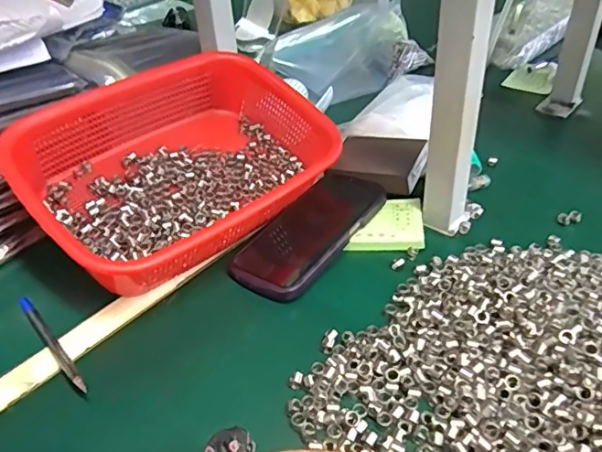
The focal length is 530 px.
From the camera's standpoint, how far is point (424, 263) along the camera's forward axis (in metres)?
0.476

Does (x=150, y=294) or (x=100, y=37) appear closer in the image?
(x=150, y=294)

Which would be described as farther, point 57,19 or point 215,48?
point 215,48

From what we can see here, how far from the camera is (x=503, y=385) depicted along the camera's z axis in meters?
0.366

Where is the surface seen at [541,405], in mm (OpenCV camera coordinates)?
(159, 119, 354)

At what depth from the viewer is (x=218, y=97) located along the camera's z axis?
624 millimetres

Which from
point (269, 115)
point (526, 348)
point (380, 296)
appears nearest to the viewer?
point (526, 348)

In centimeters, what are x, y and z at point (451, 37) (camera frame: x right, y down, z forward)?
(11.6, -14.4, 41.0)

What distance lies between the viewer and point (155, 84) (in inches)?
22.66

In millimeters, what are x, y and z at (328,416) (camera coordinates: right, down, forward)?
(19, 128, 358)

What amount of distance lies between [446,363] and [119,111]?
0.408 meters

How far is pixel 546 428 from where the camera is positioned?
33.5 centimetres

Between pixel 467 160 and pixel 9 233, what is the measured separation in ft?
1.474

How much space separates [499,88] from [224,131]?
16.90 inches

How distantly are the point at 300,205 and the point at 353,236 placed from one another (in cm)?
6.9

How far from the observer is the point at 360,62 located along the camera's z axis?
2.798 feet

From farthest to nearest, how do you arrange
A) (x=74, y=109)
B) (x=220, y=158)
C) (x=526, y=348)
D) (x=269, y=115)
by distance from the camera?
(x=269, y=115), (x=220, y=158), (x=74, y=109), (x=526, y=348)

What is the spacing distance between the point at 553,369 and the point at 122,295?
349 millimetres

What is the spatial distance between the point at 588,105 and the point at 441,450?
0.570 meters

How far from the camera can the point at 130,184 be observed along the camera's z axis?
533 mm

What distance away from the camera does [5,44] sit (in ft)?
1.685

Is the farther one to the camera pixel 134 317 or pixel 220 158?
pixel 220 158

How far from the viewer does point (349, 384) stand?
0.378 m
